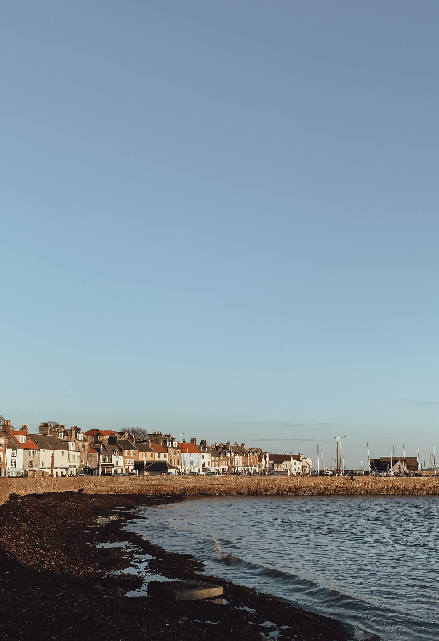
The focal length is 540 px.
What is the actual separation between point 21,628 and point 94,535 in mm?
23852

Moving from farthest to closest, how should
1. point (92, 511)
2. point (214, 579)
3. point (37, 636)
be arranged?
point (92, 511) → point (214, 579) → point (37, 636)

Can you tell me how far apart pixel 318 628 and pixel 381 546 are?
2303 cm

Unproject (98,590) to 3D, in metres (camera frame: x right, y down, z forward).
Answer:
(-4.09, 9.15, 18.23)

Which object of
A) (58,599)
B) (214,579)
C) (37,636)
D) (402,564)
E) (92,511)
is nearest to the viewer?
(37,636)

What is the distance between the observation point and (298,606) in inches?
768

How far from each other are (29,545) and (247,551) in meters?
13.1

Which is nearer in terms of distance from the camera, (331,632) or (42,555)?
(331,632)

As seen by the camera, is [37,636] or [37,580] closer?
[37,636]

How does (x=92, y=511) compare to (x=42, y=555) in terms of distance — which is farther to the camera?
(x=92, y=511)

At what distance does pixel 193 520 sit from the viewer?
5014 centimetres

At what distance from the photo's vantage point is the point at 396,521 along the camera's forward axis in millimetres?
56065

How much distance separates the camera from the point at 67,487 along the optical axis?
2783 inches

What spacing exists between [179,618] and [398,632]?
730 centimetres

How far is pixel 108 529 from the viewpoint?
38.3 meters

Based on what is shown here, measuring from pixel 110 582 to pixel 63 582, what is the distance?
2169mm

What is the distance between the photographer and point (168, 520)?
162 feet

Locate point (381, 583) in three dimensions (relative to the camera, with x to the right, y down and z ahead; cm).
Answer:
(753, 1225, 2503)

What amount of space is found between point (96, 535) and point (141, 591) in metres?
17.3

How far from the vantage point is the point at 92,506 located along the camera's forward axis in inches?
2181

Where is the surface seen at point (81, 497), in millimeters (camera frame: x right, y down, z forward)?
(-16150, 20834, 63034)

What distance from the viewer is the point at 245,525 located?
153 ft

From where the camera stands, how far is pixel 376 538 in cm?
4131
